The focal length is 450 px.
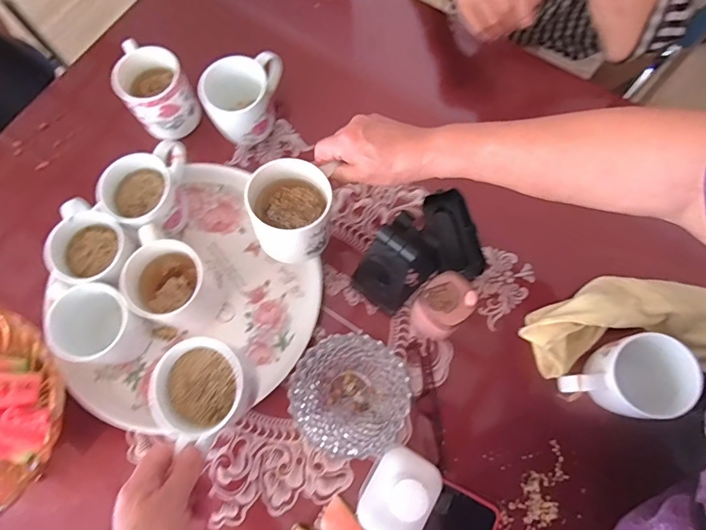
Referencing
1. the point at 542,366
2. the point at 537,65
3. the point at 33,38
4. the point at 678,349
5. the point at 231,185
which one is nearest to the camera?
the point at 678,349

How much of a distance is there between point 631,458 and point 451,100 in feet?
1.902

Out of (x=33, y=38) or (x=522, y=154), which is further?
(x=33, y=38)

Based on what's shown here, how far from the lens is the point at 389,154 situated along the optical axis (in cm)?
40.6

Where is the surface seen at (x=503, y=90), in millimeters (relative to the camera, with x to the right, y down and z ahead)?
(237, -274, 711)

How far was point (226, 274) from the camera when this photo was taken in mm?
542

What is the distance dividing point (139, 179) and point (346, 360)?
1.015 ft

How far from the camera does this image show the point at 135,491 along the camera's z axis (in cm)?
33.7

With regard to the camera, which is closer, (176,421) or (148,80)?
(176,421)

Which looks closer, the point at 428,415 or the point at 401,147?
the point at 401,147

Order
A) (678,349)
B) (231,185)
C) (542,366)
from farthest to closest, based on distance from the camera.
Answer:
(231,185), (542,366), (678,349)

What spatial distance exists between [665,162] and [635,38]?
339mm

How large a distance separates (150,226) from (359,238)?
0.236m

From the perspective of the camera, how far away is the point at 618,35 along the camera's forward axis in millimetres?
558

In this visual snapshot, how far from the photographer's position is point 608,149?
1.089ft

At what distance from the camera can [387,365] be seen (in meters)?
0.494

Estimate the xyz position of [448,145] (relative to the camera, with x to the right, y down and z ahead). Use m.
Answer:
(0.082, -0.103, 0.392)

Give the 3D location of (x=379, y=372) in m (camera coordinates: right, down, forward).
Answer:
(0.029, 0.117, 0.492)

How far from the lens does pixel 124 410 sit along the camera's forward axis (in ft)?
1.609

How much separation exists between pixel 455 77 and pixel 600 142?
434 millimetres

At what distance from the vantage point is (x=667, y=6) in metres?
0.530

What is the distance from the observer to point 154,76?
56.6 centimetres

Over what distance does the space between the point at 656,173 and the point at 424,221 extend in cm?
26.5
